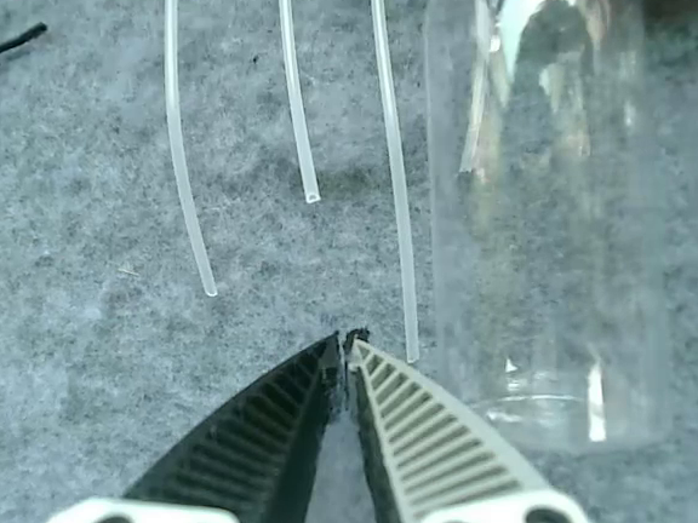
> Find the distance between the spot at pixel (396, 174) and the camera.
I'd say 13.3 centimeters.
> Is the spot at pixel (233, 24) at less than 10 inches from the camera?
Yes.
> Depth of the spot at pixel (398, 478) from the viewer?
The depth is 8.4 centimeters.
